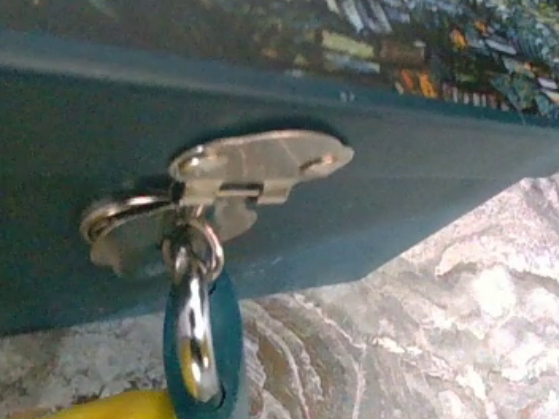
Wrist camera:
[INFO] depth to the silver hasp located at x=251, y=165: 3 inches
[INFO] closer to camera (the padlock located at x=204, y=356 vs the night-sky box located at x=3, y=126): the night-sky box
[INFO] lens-to-pixel x=343, y=337 distance: 6 inches
[INFO] point-to-point distance the padlock located at x=204, y=356–the silver hasp located at x=251, y=165: 1 inch
[INFO] lens-to-pixel x=348, y=307 distance: 6 inches
[INFO] pixel x=208, y=132-pixel x=156, y=299 closer to camera: pixel x=208, y=132
[INFO] pixel x=89, y=257 depth: 3 inches
[INFO] estimated depth of pixel x=431, y=288: 7 inches
